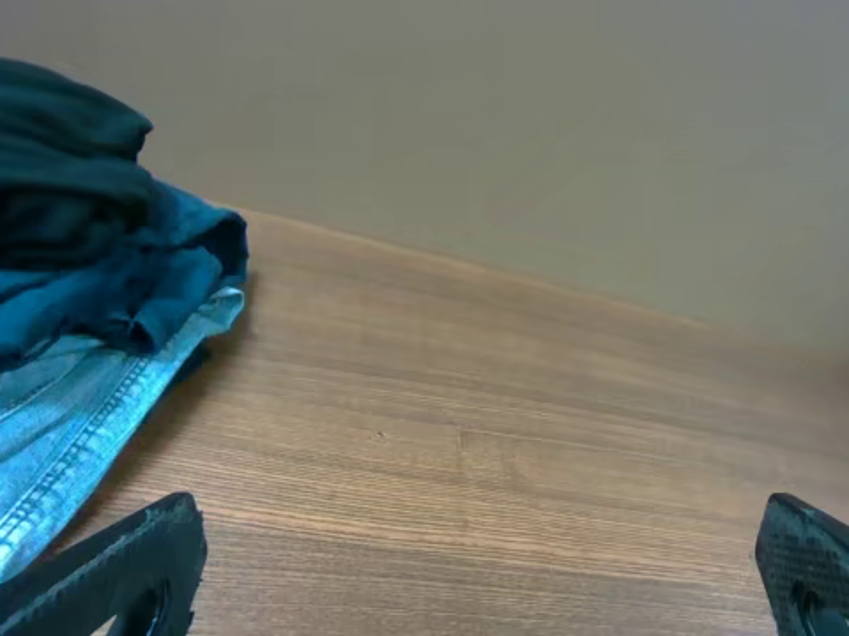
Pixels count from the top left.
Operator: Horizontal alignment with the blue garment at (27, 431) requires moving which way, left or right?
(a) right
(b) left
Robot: b
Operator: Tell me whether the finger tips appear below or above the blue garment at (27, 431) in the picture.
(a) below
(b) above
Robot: a
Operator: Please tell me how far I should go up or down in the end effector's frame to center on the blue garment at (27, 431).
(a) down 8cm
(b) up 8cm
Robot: a
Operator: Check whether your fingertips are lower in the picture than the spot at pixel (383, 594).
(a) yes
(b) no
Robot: b
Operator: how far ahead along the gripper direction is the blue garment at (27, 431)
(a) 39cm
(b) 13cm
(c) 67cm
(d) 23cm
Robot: b
